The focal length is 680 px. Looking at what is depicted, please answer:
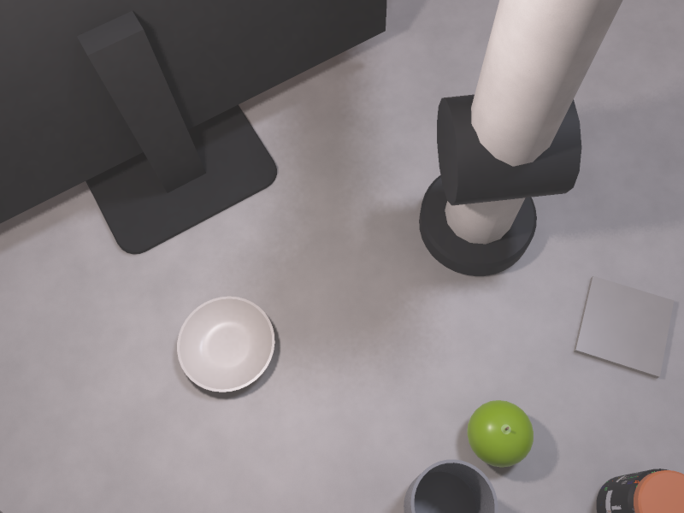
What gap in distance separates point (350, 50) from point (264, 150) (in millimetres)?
198

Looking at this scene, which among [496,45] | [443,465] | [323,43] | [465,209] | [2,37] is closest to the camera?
[496,45]

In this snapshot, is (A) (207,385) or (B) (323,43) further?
(B) (323,43)

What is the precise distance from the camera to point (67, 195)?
2.867ft

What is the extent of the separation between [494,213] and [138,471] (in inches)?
18.74

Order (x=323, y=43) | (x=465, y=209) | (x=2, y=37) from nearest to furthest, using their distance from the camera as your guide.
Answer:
(x=2, y=37), (x=465, y=209), (x=323, y=43)

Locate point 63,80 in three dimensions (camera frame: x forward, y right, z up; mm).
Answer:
(654, -267, 168)

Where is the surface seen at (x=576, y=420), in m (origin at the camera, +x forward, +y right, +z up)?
(0.754, 0.259, -0.181)

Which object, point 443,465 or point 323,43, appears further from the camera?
point 323,43

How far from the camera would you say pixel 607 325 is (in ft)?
2.570

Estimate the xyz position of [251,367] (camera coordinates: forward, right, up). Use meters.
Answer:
(0.778, -0.103, -0.126)

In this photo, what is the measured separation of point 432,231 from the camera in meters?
0.804

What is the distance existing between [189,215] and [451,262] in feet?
1.074

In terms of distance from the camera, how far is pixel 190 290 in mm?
822

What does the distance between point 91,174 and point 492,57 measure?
49.1 centimetres

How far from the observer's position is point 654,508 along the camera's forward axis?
609 mm

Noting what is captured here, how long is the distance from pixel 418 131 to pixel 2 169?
49.6cm

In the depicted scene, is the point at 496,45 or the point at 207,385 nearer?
the point at 496,45

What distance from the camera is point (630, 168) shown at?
34.14 inches

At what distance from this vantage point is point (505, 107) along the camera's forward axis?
55.1 cm

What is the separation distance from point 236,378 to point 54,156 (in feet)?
1.026

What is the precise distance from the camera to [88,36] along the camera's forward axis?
24.29 inches

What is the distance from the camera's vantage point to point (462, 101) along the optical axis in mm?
637
